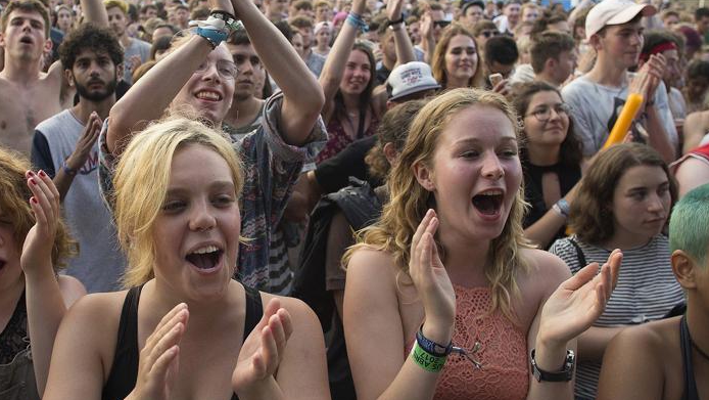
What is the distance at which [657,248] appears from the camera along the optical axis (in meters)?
3.16

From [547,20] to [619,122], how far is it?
9.95 feet

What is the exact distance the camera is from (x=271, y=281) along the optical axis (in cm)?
328

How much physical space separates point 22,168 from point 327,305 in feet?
4.77

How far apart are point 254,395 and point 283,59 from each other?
154 cm

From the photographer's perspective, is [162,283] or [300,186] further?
[300,186]

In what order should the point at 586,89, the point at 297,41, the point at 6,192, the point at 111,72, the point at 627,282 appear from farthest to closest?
the point at 297,41, the point at 586,89, the point at 111,72, the point at 627,282, the point at 6,192

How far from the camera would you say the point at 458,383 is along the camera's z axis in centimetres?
225

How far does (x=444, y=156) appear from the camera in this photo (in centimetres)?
243

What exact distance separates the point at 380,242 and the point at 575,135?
2.22m

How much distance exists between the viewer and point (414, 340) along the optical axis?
2295 mm

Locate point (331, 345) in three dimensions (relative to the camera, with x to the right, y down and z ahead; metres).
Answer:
(-0.10, 0.60, 2.93)

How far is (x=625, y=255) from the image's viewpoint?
10.3 ft

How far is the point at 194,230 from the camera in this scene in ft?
6.15

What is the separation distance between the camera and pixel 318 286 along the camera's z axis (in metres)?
3.16

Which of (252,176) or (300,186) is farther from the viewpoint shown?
(300,186)

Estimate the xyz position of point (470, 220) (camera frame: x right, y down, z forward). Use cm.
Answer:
(38, 6, 237)

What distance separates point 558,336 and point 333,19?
949cm

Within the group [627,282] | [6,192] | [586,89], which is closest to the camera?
[6,192]

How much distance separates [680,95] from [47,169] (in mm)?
5590

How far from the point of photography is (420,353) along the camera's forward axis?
1.99 m

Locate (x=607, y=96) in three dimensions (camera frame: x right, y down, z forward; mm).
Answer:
(1738, -725, 4973)

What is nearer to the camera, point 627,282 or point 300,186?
point 627,282
